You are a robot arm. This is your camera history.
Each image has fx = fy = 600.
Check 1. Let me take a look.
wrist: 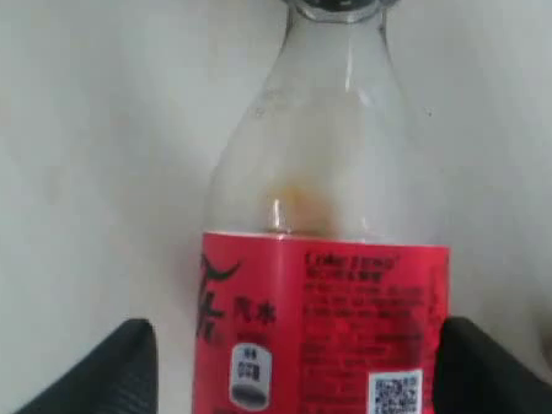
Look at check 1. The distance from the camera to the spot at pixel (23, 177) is 173 mm.
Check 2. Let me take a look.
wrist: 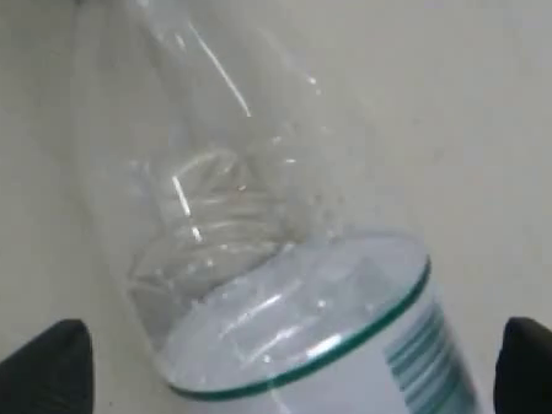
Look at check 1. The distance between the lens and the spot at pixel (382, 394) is 126 mm.
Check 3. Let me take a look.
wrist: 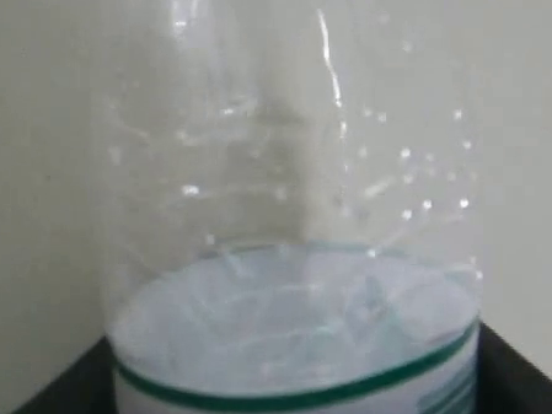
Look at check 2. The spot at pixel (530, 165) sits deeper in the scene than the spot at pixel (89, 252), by 42 mm.
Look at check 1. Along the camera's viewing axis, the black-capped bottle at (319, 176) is 137 mm out.
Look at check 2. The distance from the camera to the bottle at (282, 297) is 115 mm.
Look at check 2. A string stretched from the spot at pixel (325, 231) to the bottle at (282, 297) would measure 55 mm.
